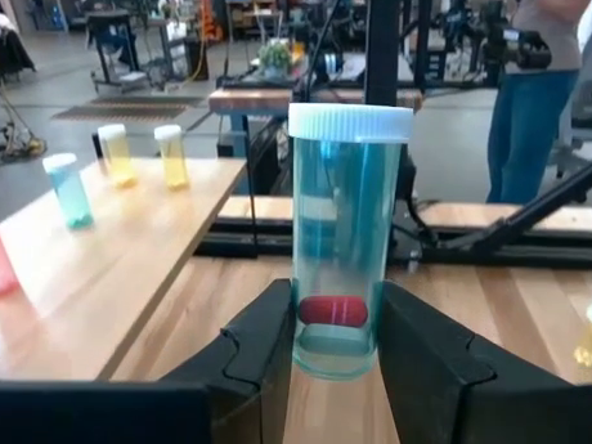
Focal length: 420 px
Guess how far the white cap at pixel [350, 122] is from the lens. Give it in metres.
0.08 meters
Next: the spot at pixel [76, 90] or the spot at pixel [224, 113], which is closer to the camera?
The spot at pixel [224, 113]
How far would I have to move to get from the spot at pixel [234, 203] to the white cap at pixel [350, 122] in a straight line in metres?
0.63 meters
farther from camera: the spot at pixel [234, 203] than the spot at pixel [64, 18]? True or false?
False
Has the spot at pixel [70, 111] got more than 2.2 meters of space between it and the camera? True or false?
True
